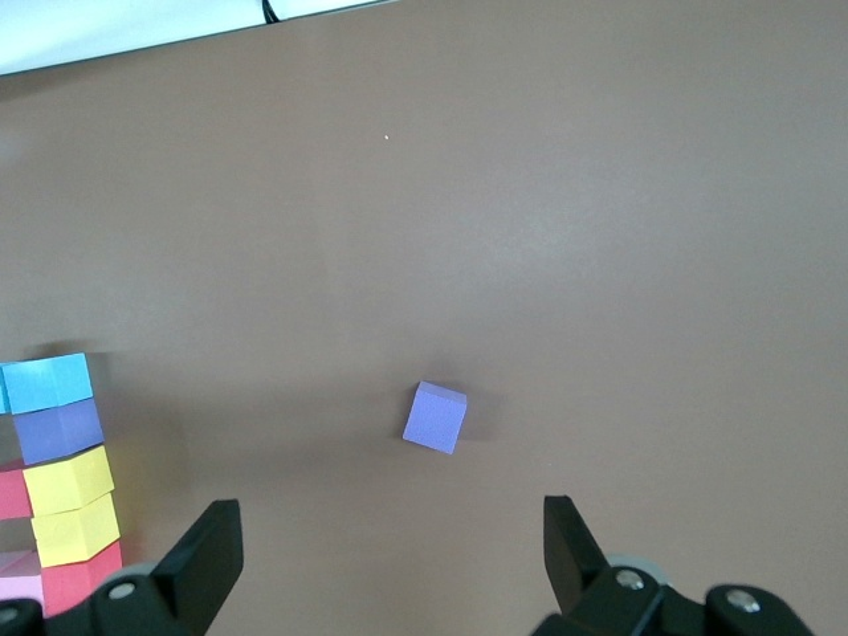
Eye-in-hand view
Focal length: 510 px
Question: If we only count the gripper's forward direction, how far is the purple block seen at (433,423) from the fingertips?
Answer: 16.1 inches.

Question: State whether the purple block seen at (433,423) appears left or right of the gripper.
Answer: Right.

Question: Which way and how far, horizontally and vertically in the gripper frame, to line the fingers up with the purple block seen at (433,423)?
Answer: 0.9 inches to the right; 4.2 inches down.

